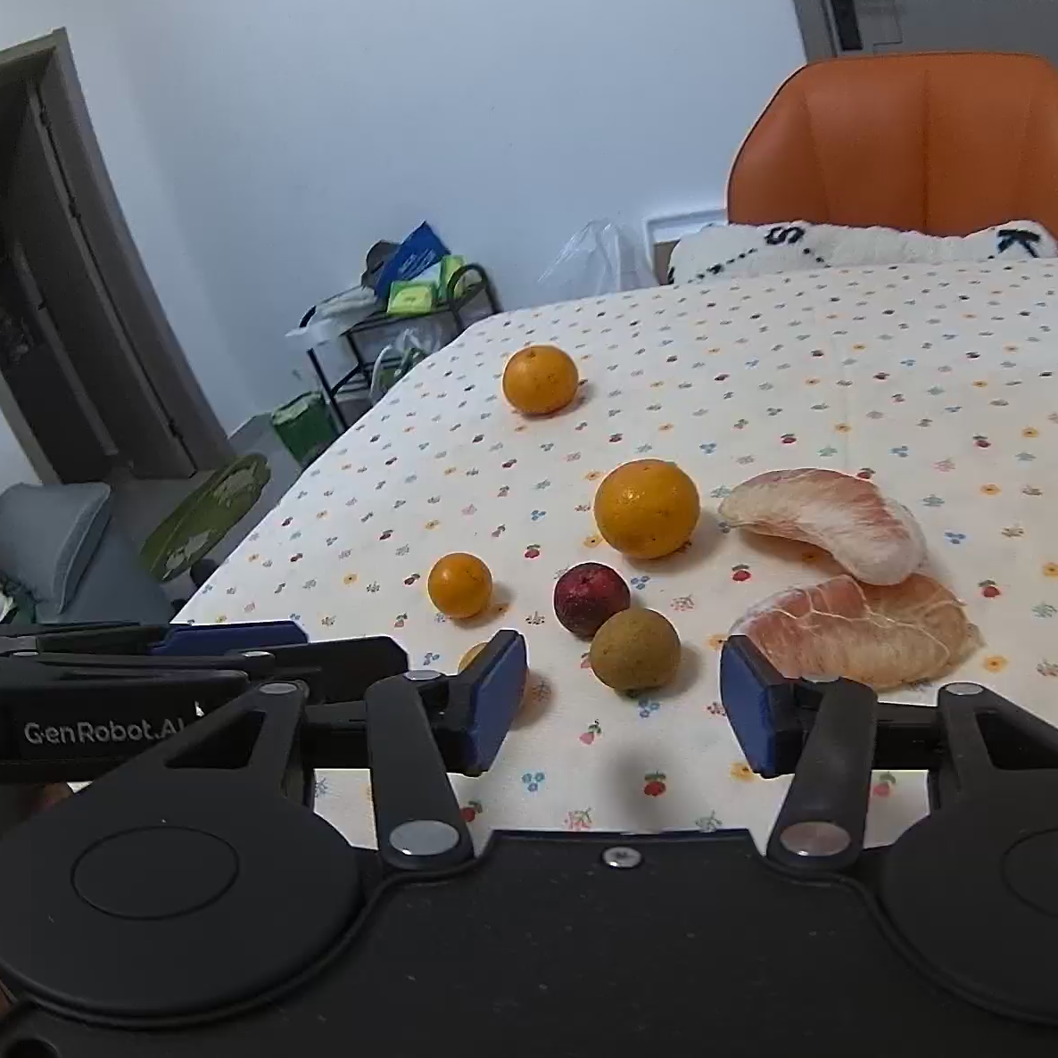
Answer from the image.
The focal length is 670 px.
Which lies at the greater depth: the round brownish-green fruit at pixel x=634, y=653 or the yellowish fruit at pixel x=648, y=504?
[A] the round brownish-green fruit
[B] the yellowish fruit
B
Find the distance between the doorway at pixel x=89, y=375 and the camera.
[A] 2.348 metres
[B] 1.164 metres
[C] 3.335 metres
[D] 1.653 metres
A
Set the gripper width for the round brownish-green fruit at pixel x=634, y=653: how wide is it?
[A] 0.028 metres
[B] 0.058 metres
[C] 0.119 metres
A
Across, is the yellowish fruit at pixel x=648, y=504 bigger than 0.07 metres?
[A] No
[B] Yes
A
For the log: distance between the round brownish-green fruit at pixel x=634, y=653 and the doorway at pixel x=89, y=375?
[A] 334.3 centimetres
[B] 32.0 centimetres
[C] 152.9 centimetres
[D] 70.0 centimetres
A
